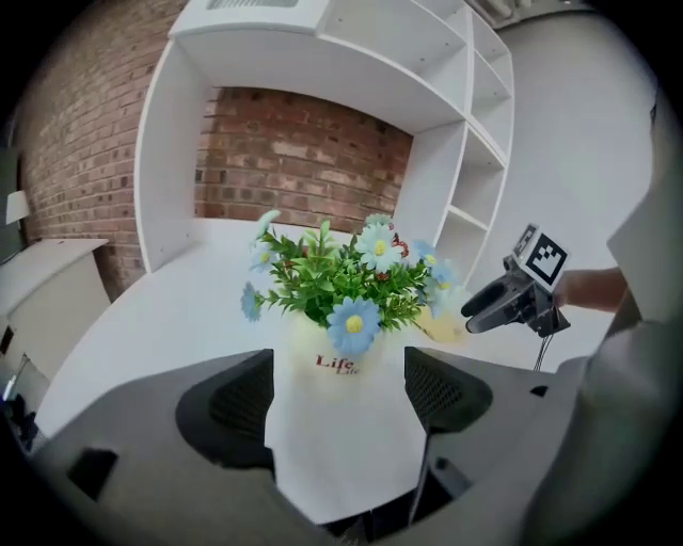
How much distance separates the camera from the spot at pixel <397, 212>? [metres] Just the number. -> 0.561
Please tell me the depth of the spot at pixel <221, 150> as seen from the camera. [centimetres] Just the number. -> 38.2
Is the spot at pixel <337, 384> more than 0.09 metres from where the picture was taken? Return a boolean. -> true
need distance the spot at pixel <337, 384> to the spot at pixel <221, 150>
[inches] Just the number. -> 27.5
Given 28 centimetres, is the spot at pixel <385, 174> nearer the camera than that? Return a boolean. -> false
